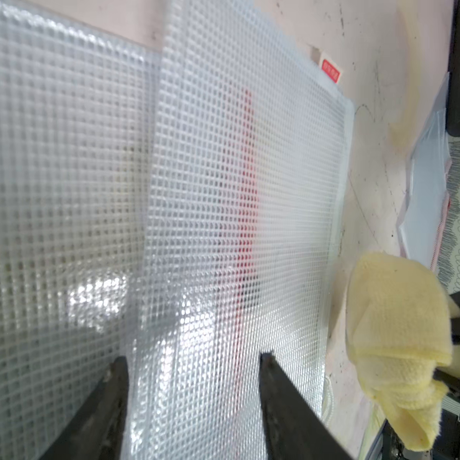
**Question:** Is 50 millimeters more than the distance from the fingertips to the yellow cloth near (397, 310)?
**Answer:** No.

